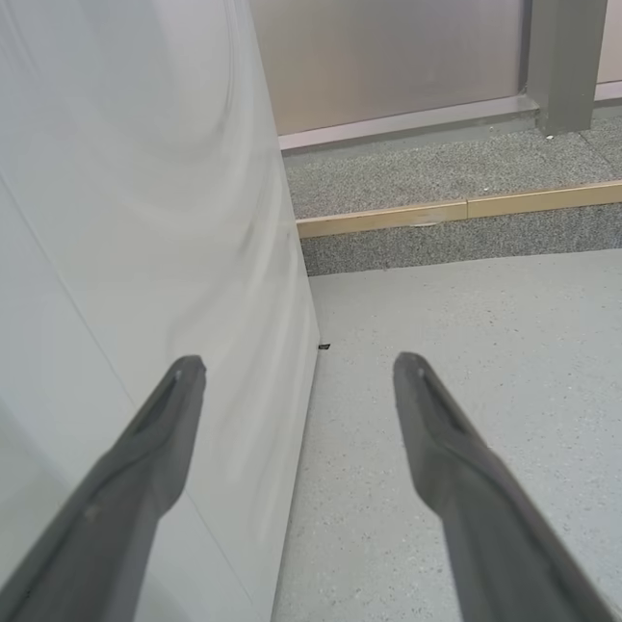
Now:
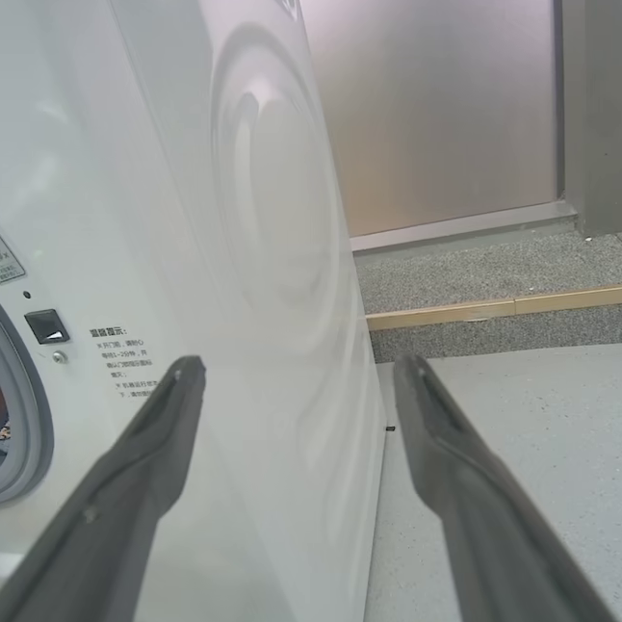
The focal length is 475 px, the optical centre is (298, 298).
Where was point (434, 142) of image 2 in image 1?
[385, 17]
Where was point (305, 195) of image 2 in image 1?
[190, 17]
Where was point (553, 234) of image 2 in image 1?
[512, 132]
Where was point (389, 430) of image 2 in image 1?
[322, 349]
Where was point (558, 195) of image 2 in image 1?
[519, 90]
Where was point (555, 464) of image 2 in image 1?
[501, 382]
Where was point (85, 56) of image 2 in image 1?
out of view
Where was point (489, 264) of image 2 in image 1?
[441, 163]
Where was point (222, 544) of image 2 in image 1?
[26, 515]
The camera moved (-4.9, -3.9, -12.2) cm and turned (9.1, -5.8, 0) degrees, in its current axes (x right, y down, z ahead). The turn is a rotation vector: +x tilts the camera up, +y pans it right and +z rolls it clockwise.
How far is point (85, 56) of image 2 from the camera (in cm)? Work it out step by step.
In image 1: out of view, so can't triangulate
Estimated depth ≈ 20.5 cm
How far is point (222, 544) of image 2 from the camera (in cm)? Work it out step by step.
In image 1: (26, 515)
Lens distortion: small
Corrected for the turn = (26, 515) rotated by (-9.1, 5.8, 0) degrees = (66, 599)
Parallax in x = 66 - 222 = -156 px
Pixels from centre = 66 - 298 = -232 px
Depth = (focal length * move right - pixels from centre * move ahead) / parallax = (475 * (-4.9) - (-232) * (-12.2)) / (-156) = (-2327.5 - 2830.4) / (-156) = -5157.9 / (-156) = 33.1 cm
